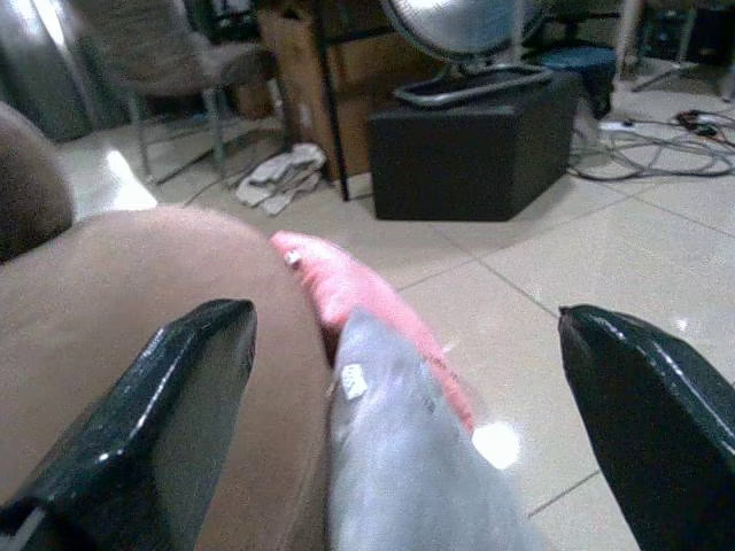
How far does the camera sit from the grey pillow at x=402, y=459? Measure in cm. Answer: roughly 35.4cm
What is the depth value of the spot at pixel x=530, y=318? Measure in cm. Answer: roughly 92.7cm
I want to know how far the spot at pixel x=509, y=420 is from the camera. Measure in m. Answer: roughly 0.752m
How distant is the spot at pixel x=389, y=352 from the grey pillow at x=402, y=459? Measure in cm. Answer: roughly 10.7cm
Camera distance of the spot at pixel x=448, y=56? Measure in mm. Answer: roughly 1113mm
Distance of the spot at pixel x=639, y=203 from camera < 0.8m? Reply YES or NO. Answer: NO
